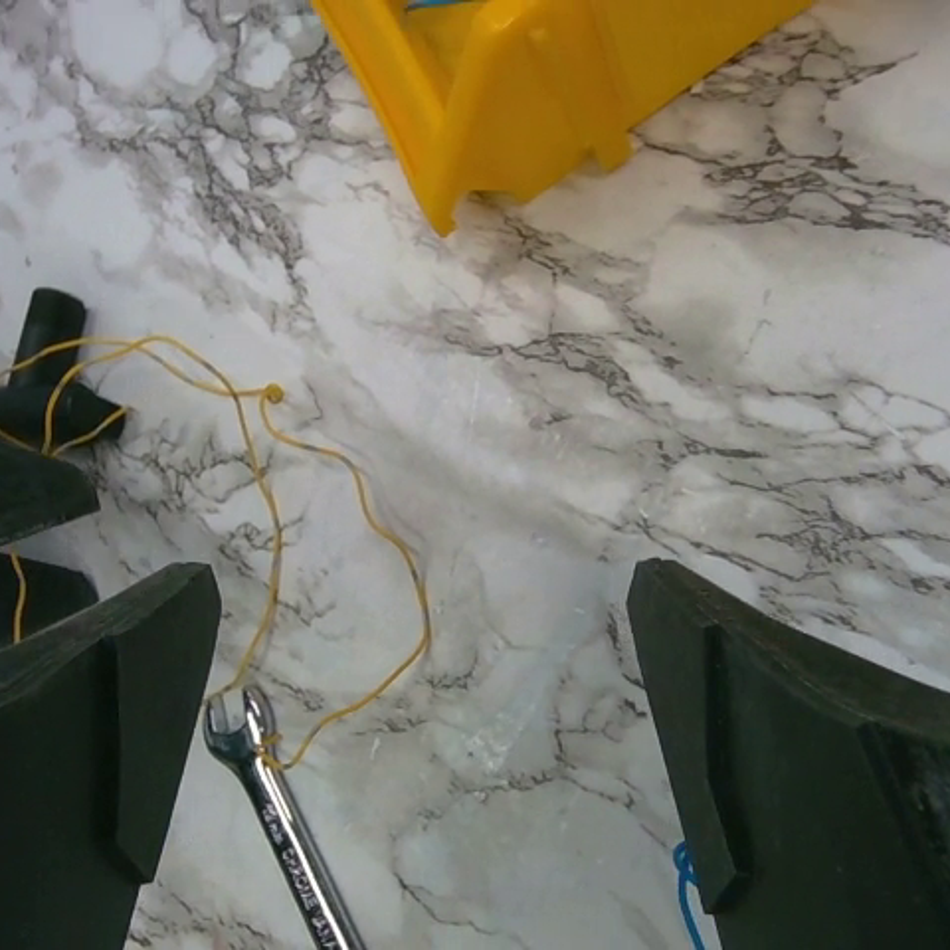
For alignment with the small silver wrench, what lateral step should the arm take? Reply in plain English.

2.5 inches left to line up with the small silver wrench.

Give me the side offset to the yellow bin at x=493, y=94, measured from the fingertips. Tell me briefly.

Just about 0.7 inches right.

How far must the jaws travel forward to reach the level of the small silver wrench? Answer in a sentence.

That'd be 0.6 inches.

What is the depth gap between the gripper fingertips and the yellow bin, along the approach direction only? Tell me briefly.

About 4.5 inches, forward only.

